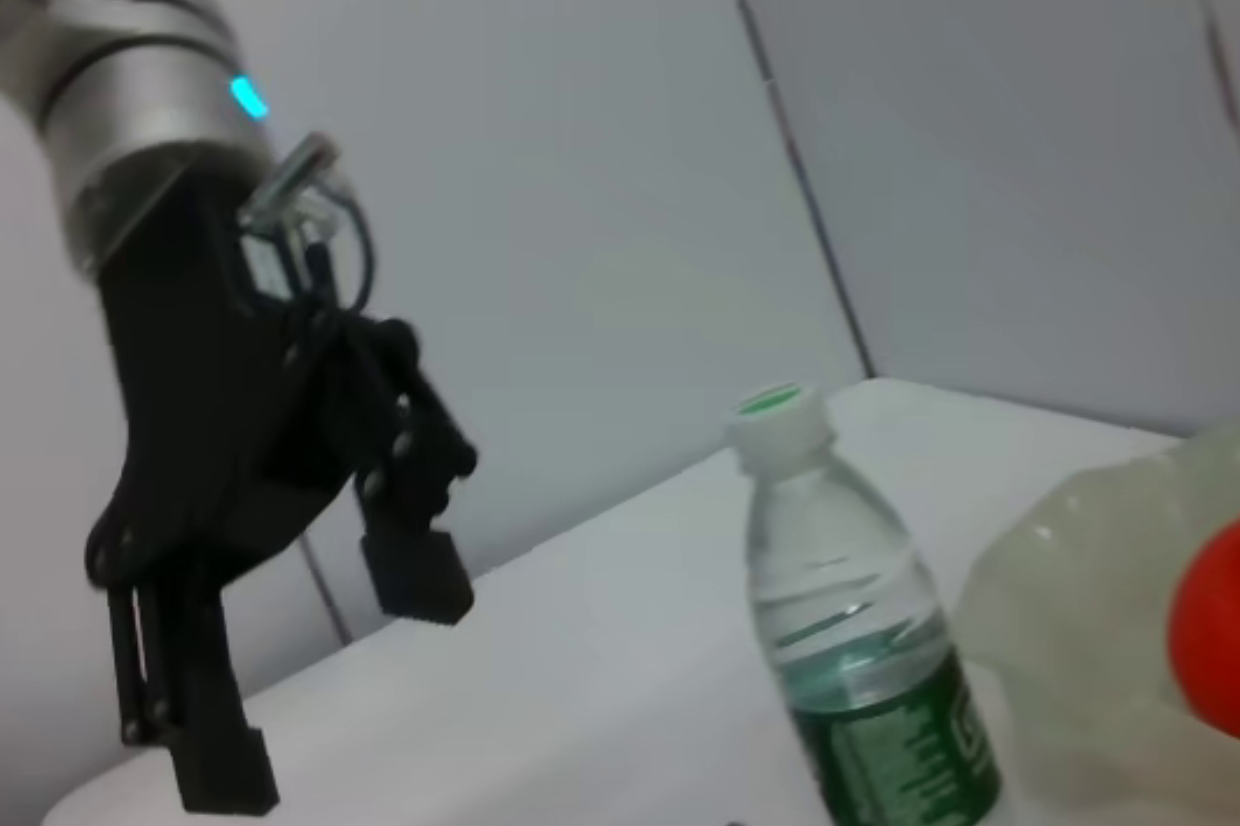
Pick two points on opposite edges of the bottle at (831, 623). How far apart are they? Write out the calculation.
Real span ~ 5.8 cm
Opposite edges: (765, 650), (932, 583)
Apparent span = sqrt((932 - 765)**2 + (650 - 583)**2) = 180 px
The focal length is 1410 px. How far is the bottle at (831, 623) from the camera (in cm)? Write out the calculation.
Distance from the camera = focal length * real span / apparent span = 1410 * 5.8 / 180 = 45.4 cm
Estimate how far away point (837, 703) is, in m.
0.45
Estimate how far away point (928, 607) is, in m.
0.45
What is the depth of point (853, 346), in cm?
102.6
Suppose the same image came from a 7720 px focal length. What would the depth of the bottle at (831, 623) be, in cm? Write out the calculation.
Distance from the camera = focal length * real span / apparent span = 7720 * 5.8 / 180 = 248.8 cm
